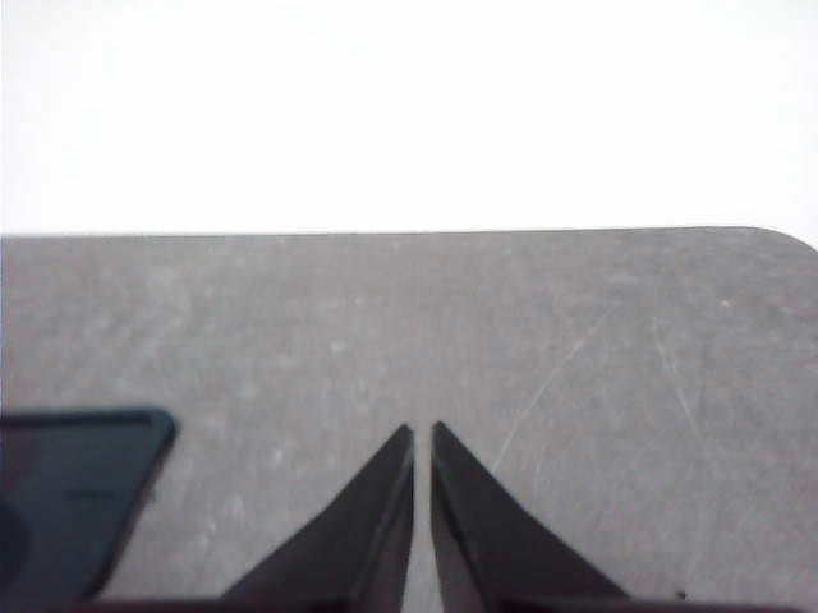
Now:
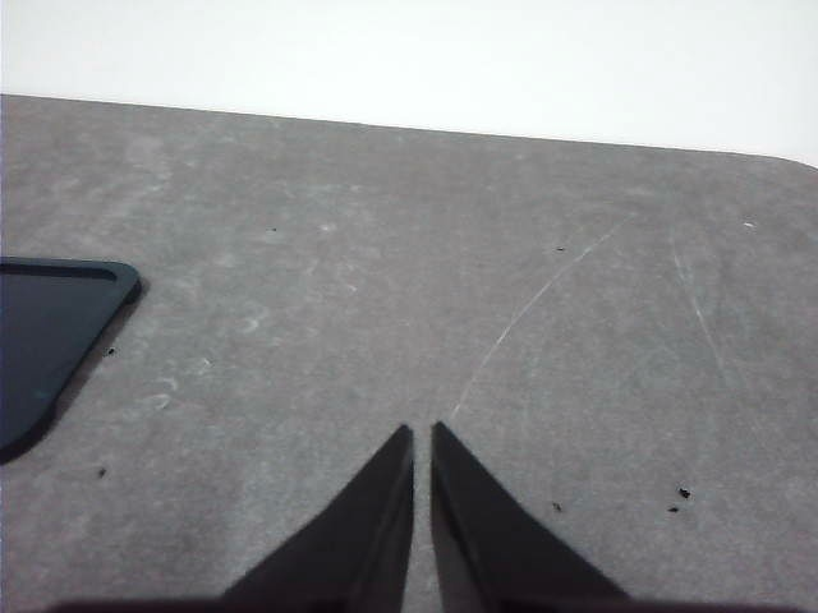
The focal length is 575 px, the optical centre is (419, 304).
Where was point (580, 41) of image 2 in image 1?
[552, 145]
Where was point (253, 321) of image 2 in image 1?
[277, 453]
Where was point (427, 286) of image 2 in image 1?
[432, 400]
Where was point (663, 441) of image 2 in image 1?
[660, 542]
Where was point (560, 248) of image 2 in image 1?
[552, 346]
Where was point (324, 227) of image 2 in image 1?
[334, 347]
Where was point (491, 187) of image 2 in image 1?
[483, 287]
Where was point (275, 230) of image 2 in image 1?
[290, 355]
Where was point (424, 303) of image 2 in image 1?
[431, 418]
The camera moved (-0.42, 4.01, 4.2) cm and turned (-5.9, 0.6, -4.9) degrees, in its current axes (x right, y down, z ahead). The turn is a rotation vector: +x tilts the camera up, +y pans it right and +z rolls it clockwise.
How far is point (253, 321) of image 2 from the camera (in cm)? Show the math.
Same point in image 1: (277, 453)
Lens distortion: small
With the camera's turn undone = (277, 453) rotated by (5.9, -0.6, 4.9) degrees = (264, 379)
Shift in y = 379 - 321 = 58 px
Pixels from centre = 379 - 304 = 75 px
Depth = (focal length * move down - pixels from centre * move ahead) / shift = (575 * 4.01 - 75 * 4.2) / 58 = (2305.75 - 315) / 58 = 1990.75 / 58 = 34.3 cm
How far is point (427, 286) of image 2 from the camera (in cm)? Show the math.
Same point in image 1: (432, 400)
Lens distortion: small
With the camera's turn undone = (432, 400) rotated by (5.9, -0.6, 4.9) degrees = (420, 341)
Shift in y = 341 - 286 = 55 px
Pixels from centre = 341 - 304 = 37 px
Depth = (focal length * move down - pixels from centre * move ahead) / shift = (575 * 4.01 - 37 * 4.2) / 55 = (2305.75 - 155.4) / 55 = 2150.35 / 55 = 39.1 cm
